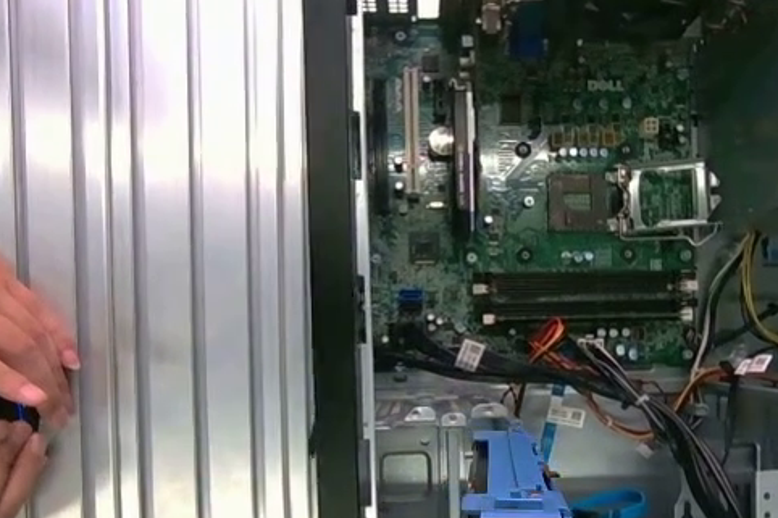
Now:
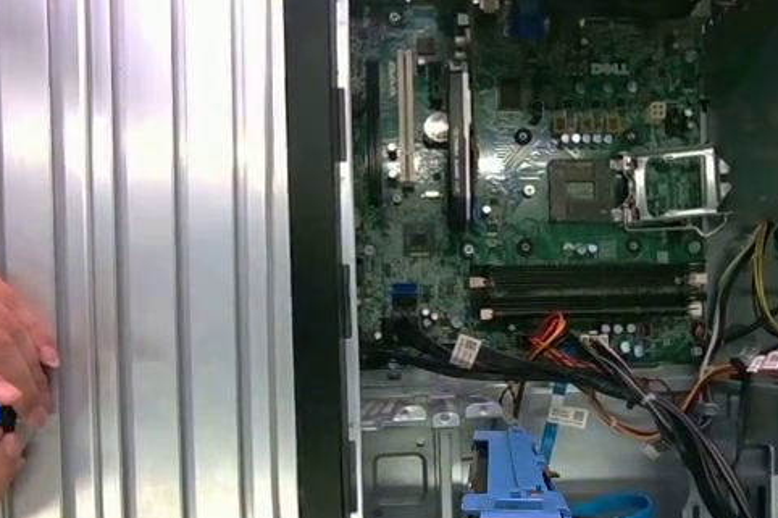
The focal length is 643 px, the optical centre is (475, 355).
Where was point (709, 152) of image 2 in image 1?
[700, 165]
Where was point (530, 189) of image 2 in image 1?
[529, 200]
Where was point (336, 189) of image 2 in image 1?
[352, 205]
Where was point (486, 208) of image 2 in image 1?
[488, 219]
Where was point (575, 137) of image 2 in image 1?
[572, 151]
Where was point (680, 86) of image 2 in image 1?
[672, 102]
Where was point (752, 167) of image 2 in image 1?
[741, 179]
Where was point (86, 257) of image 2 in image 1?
[105, 264]
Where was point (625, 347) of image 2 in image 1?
[620, 351]
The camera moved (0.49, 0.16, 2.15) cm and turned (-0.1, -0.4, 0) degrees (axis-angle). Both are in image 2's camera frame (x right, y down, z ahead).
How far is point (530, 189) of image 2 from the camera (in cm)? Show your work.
Same point in image 1: (529, 200)
Lens distortion: small
With the camera's turn undone = (529, 200) rotated by (0.1, 0.4, 0) degrees = (534, 199)
Disparity in y = 199 − 189 = 10 px
Pixels from centre = 199 − 355 = -156 px
Depth = (focal length × move down − pixels from centre × move ahead) ÷ disparity = (643 × 0.16 − (-156) × 2.15) ÷ 10 = (102.88 − (-335.4)) ÷ 10 = 438.28 ÷ 10 = 43.8 cm
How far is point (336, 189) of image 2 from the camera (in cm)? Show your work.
Same point in image 1: (352, 205)
Lens distortion: small
With the camera's turn undone = (352, 205) rotated by (0.1, 0.4, 0) degrees = (357, 204)
Disparity in x = 357 − 336 = 21 px
Pixels from centre = 357 − 475 = -118 px
Depth = (focal length × move right − pixels from centre × move ahead) ÷ disparity = (643 × 0.49 − (-118) × 2.15) ÷ 21 = (315.07 − (-253.7)) ÷ 21 = 568.77 ÷ 21 = 27.1 cm
